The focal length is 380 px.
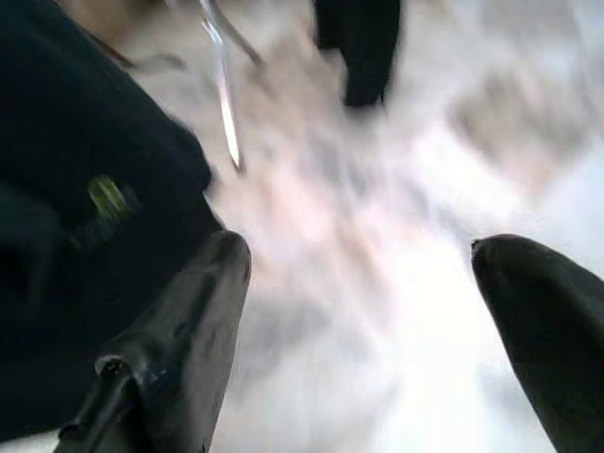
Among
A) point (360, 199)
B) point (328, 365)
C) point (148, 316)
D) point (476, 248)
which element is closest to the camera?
point (148, 316)

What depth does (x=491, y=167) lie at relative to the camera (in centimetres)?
86.7

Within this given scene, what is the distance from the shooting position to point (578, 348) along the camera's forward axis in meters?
0.063

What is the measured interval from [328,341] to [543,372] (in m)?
0.703

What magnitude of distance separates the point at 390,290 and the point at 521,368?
2.341 ft

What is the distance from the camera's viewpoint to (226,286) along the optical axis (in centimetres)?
7.7

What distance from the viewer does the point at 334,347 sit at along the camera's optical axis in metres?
0.737

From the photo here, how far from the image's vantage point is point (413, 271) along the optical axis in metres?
0.782

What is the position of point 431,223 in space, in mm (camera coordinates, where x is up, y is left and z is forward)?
(-5, -280, 824)

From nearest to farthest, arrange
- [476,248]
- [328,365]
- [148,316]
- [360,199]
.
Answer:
[148,316], [476,248], [328,365], [360,199]

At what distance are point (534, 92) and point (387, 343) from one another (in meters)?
0.748

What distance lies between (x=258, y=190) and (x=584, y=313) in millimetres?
894

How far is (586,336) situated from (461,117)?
1004 millimetres

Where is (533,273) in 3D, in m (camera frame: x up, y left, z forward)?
(-0.011, -0.047, 0.076)

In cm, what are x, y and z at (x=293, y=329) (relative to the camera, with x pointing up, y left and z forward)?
(-22.1, 2.1, 76.7)

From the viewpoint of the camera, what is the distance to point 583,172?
82.8cm

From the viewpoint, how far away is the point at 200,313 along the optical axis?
65 mm

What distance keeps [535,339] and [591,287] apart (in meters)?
0.015

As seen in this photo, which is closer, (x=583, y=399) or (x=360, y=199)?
(x=583, y=399)

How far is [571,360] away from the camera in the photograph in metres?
0.065

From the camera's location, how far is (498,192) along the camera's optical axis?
2.732 ft

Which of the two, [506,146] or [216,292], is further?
[506,146]

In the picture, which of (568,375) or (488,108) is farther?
(488,108)
